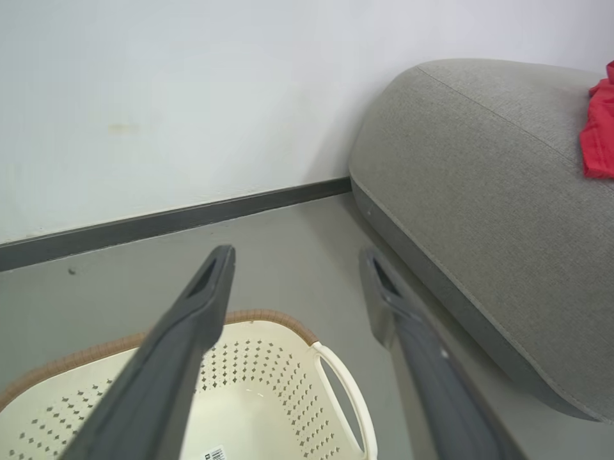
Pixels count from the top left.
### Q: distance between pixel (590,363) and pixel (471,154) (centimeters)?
It's about 28.5 cm.

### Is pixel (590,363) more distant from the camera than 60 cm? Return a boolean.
False

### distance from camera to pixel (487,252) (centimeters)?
Around 42.4 cm.

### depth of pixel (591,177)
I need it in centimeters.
34.0 cm.

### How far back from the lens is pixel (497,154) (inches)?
It's roughly 15.8 in from the lens.

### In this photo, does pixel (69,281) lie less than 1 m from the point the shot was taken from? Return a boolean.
True

